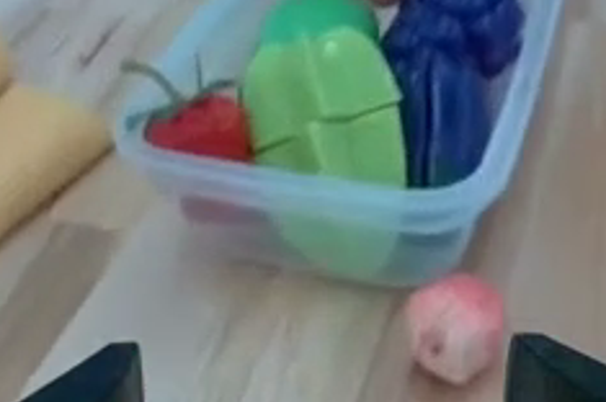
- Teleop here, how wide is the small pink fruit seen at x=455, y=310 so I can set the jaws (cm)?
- ~2.6 cm
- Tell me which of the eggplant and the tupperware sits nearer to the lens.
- The tupperware
